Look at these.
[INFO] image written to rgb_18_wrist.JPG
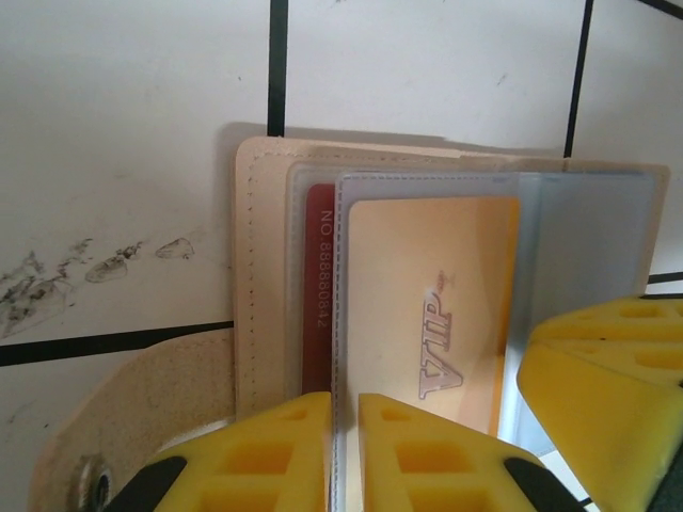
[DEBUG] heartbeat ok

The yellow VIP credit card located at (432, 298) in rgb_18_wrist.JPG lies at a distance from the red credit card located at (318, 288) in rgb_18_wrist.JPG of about 31 mm.
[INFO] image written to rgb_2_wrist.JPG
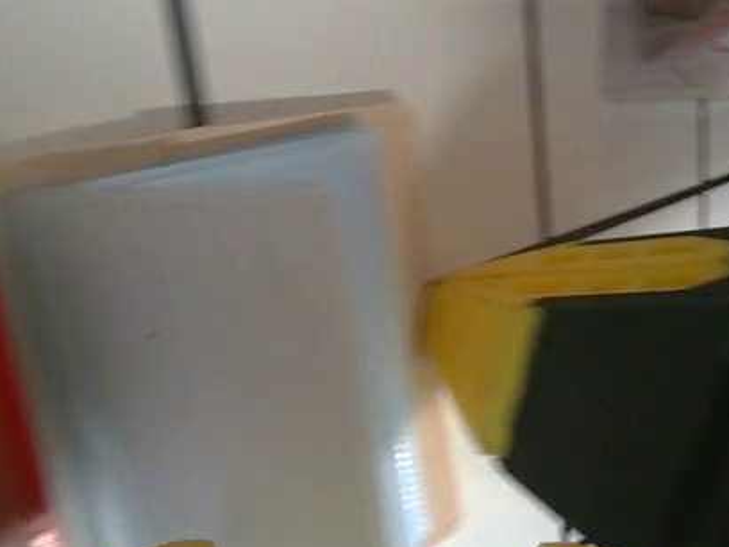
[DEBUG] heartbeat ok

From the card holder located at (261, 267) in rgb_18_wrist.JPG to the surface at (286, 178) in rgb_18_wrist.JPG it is 19 mm.
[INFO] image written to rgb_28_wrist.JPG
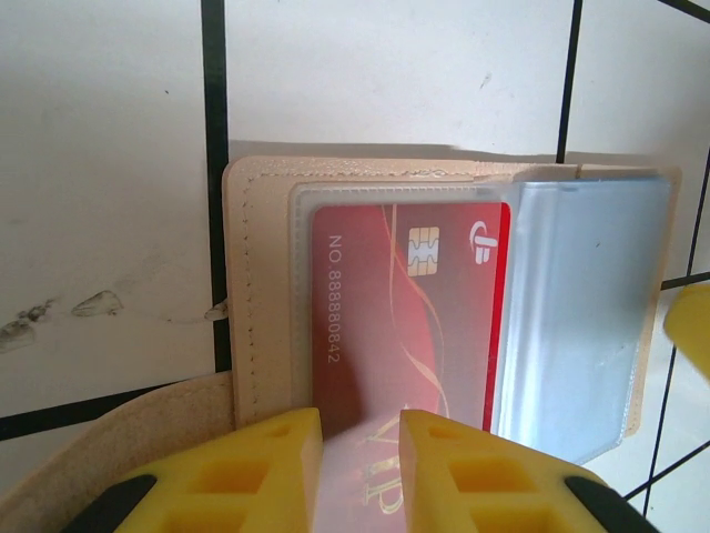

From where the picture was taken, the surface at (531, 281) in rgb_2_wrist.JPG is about 144 mm away.
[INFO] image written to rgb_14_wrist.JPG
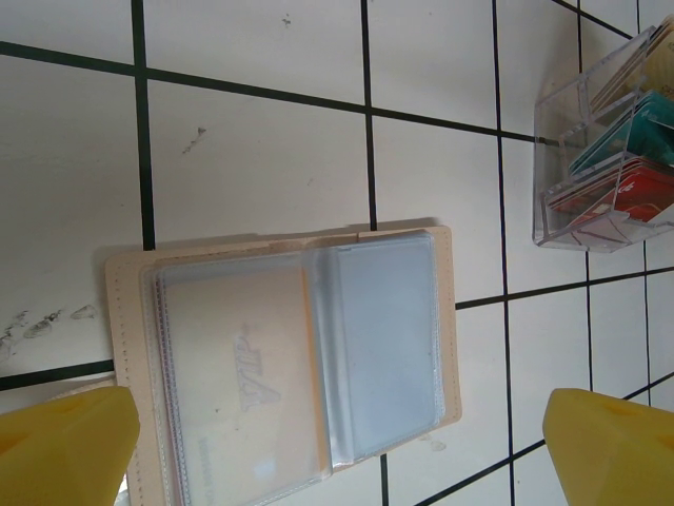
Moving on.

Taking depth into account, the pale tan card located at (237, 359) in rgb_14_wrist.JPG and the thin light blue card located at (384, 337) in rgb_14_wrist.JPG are 69 mm apart.
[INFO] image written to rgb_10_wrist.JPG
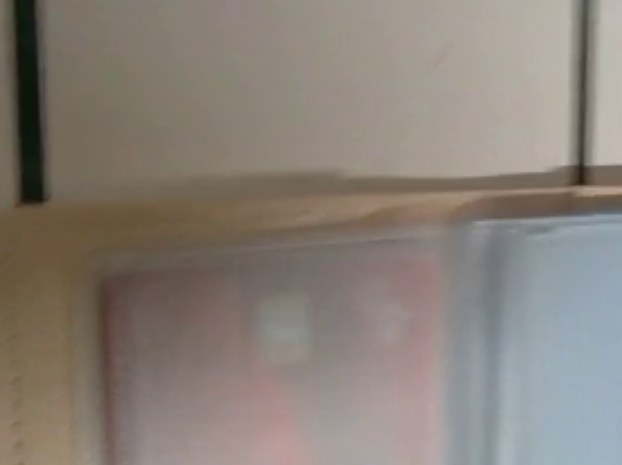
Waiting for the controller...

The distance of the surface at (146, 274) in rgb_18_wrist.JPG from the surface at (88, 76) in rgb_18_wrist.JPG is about 37 mm.
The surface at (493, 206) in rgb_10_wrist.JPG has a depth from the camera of 156 mm.
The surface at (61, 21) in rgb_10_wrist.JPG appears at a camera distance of 124 mm.
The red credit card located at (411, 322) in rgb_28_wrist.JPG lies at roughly 100 mm from the camera.
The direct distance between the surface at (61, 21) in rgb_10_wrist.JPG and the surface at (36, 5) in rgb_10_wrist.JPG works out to 4 mm.
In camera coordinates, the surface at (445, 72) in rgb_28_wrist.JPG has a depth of 100 mm.
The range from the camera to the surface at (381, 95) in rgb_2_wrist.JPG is 152 mm.
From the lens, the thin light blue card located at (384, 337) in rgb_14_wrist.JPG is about 192 mm away.
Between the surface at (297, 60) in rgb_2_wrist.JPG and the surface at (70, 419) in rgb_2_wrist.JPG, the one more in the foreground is the surface at (70, 419) in rgb_2_wrist.JPG.
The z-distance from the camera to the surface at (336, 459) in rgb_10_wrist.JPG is 142 mm.
